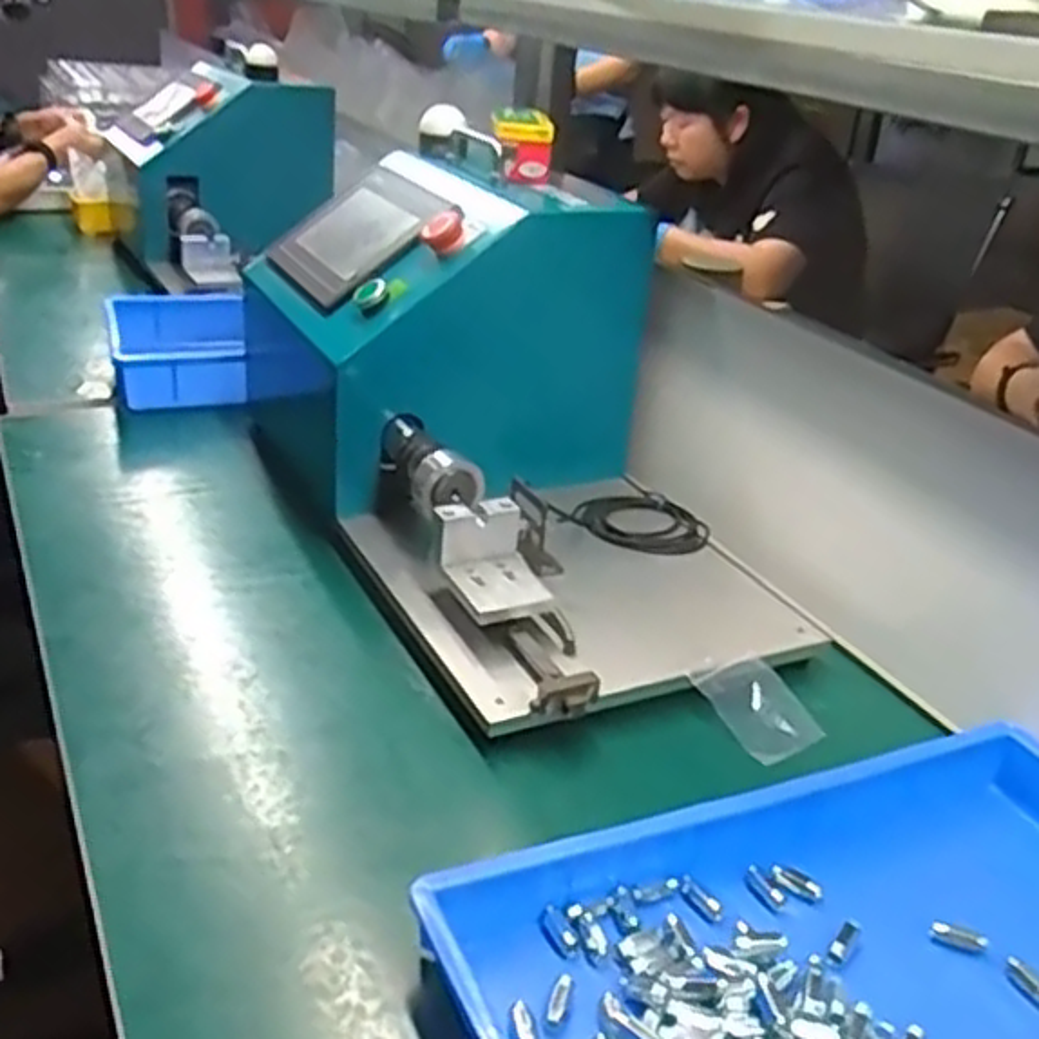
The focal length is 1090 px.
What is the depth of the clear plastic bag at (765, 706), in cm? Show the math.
Edge pixels: (718, 665), (790, 758)
True span: about 8.4 cm
Apparent span = sqrt((790 - 718)^2 + (758 - 665)^2) = 118 px
Depth = focal length * true span / apparent span = 1090 * 8.4 / 118 = 77.6 cm
